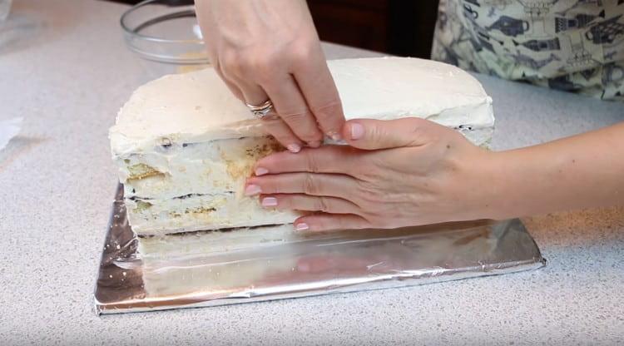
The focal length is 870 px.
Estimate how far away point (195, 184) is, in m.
0.638
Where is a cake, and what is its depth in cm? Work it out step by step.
Pixel: (226, 140)
Endpoints: (120, 174), (479, 84)
Apparent size = sqrt((479 - 120)^2 + (174 - 84)^2) = 370 px
True size ≈ 27.0 cm
Depth = focal length * true size / apparent size = 870 * 27.0 / 370 = 63.5 cm
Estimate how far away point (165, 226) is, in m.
0.655
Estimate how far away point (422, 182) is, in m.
0.616
